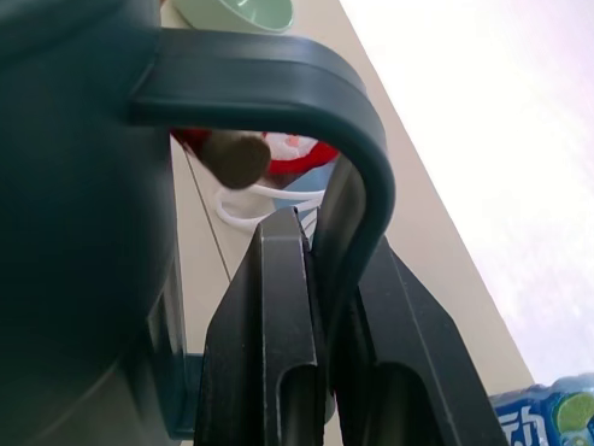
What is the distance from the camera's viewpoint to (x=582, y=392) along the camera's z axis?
12.43 inches

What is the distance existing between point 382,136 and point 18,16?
0.039 metres

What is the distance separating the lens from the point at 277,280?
6.9 centimetres

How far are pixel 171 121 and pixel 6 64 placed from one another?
0.056 feet

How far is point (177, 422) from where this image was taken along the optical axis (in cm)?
9.6

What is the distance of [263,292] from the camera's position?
66 millimetres

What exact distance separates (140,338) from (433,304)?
0.043m

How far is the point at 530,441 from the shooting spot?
317mm

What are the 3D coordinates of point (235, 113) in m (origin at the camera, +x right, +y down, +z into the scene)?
(-0.007, -0.012, 0.051)

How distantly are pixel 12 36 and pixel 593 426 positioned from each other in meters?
0.359

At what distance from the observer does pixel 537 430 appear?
0.317 m

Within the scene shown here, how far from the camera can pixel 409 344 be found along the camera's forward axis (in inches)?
2.41

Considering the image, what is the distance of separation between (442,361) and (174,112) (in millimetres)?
44

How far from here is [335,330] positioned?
0.069 meters

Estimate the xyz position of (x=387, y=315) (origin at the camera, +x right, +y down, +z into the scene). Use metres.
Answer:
(0.012, 0.012, 0.064)

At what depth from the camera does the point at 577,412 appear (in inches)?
12.20

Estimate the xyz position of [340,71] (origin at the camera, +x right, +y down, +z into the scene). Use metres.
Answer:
(0.005, -0.019, 0.058)
